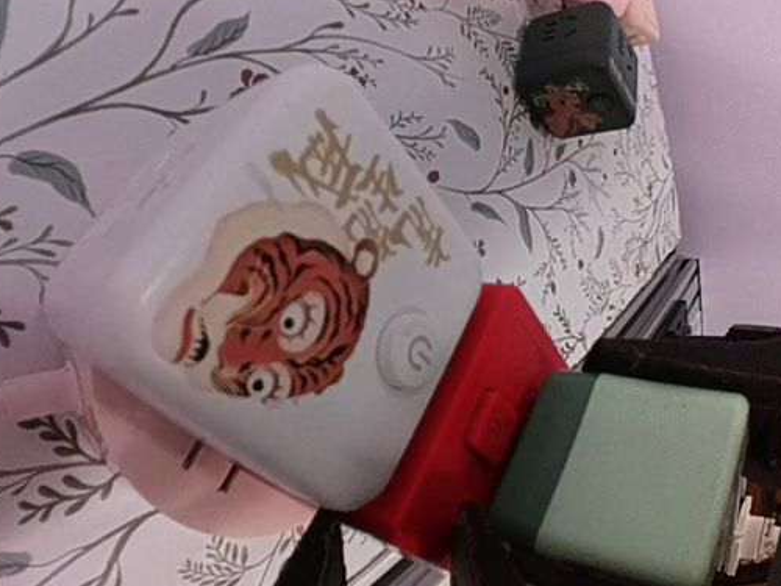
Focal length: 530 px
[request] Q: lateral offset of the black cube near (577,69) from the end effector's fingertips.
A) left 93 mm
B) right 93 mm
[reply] B)
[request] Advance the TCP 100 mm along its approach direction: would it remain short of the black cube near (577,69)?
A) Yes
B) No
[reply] A)
